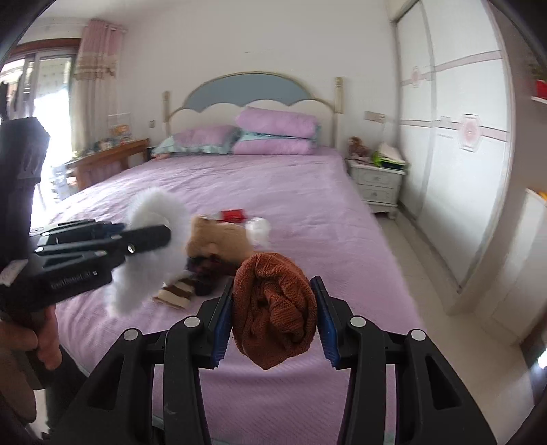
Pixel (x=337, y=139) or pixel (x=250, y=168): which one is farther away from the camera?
pixel (x=337, y=139)
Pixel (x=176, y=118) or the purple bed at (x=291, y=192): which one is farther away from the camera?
pixel (x=176, y=118)
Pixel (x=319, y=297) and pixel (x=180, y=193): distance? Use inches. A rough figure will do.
29 inches
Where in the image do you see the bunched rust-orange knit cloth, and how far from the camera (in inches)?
(x=274, y=305), 4 inches
